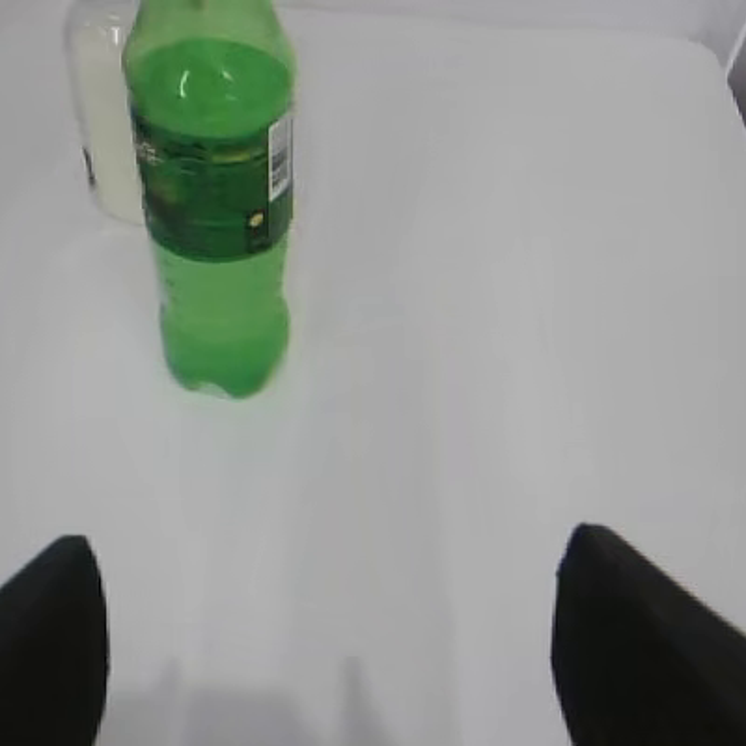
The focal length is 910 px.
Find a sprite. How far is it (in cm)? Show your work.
Position in the image: (211, 196)
Edges: (142, 199), (293, 199)
Size in the image = 293 − 142 = 151 px
True size ≈ 5.6 cm
Depth = focal length × true size ÷ size in the image = 910 × 5.6 ÷ 151 = 33.7 cm
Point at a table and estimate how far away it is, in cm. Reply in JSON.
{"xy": [526, 280], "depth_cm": 47.1}
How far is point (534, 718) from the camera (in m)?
0.333
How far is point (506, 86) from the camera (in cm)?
56.8
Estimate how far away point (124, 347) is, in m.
0.427
